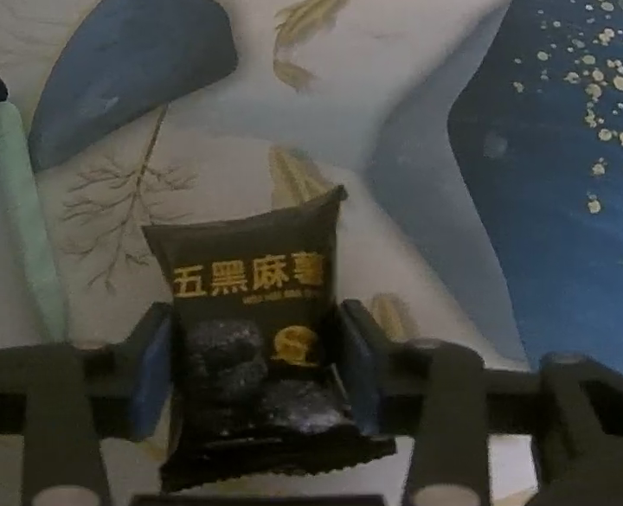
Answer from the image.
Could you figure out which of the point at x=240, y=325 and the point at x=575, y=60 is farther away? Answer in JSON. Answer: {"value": "point at x=575, y=60"}
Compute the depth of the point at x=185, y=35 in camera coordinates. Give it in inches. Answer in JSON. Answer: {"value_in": 8.7}
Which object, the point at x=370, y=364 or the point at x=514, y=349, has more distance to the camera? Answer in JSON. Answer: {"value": "point at x=514, y=349"}
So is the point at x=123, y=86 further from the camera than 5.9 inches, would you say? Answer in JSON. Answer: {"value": true}
